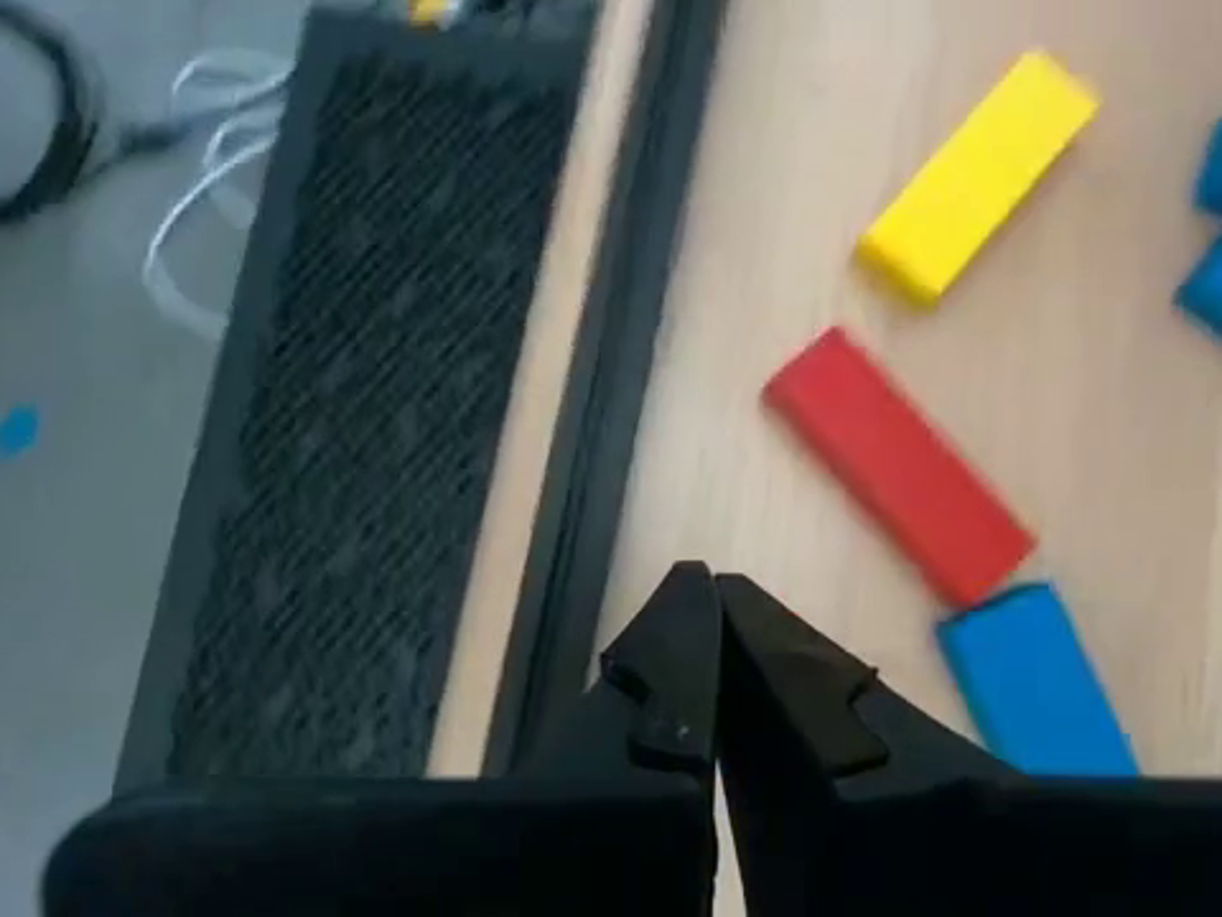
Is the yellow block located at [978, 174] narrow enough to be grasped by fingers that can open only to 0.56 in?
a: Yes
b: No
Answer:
b: No
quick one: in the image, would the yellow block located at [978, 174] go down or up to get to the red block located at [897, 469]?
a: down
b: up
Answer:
a: down
